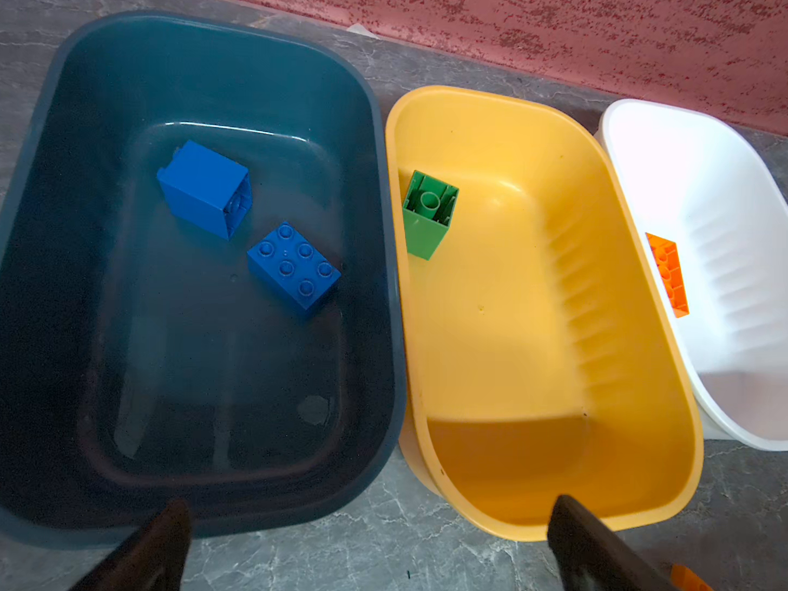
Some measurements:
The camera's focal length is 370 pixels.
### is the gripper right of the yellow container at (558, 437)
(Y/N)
N

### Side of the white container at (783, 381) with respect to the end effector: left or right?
The white container at (783, 381)? right.

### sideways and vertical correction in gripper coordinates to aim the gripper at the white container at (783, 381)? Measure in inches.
The alignment correction needed for the white container at (783, 381) in the gripper's frame is 12.6 in right and 3.3 in down.

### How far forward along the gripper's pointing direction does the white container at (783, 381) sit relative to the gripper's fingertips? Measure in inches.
6.4 in in the pointing direction.

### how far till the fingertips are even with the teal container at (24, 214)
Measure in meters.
0.092 m from the fingertips.

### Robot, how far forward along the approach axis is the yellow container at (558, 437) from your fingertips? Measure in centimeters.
The yellow container at (558, 437) is 11.7 cm ahead.

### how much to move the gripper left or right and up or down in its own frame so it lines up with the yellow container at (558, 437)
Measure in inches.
It's 5.0 in right and 3.6 in down in the gripper's frame.

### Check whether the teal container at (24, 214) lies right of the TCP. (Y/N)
N

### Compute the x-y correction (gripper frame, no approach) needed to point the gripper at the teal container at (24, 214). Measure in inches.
To line the gripper up with the teal container at (24, 214) in its own frame, it should move 5.6 in left and 2.1 in up.

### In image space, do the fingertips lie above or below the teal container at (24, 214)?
In the picture, the fingertips are below the teal container at (24, 214).

